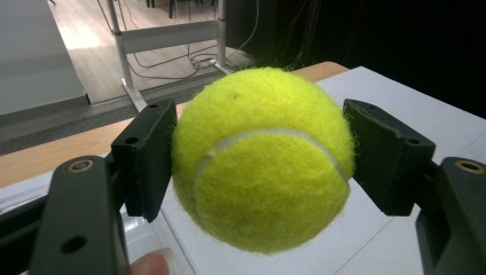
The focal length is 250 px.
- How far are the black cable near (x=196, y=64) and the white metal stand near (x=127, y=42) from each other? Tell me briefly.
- Around 710 millimeters, point to point.
